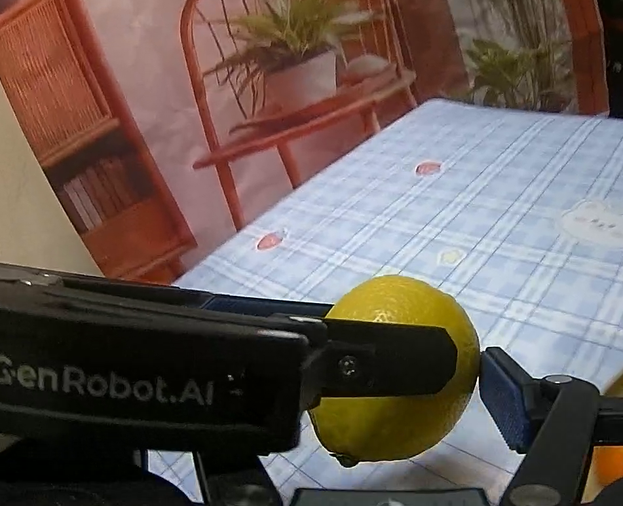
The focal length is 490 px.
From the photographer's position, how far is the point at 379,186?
42.7cm

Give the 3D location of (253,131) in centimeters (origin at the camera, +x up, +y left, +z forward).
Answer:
(22.2, 11.0, 88.3)

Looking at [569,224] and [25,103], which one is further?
[25,103]

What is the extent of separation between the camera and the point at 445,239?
321mm

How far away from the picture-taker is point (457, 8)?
849 mm

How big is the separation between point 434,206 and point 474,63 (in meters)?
0.689

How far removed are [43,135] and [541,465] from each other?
918mm

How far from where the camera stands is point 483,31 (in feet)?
2.890

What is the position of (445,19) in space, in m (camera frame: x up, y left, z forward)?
(0.461, -0.251, 0.855)

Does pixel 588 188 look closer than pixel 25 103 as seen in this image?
Yes

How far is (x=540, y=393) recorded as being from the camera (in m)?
0.087

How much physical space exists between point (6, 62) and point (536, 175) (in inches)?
33.51

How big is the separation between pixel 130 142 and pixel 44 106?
181mm

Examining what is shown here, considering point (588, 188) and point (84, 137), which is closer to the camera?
point (588, 188)

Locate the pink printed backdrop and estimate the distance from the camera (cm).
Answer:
(237, 0), 76.3 cm

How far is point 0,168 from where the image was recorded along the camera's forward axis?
79.7 centimetres

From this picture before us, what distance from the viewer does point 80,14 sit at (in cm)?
70.1

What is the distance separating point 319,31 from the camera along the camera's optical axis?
0.822 m
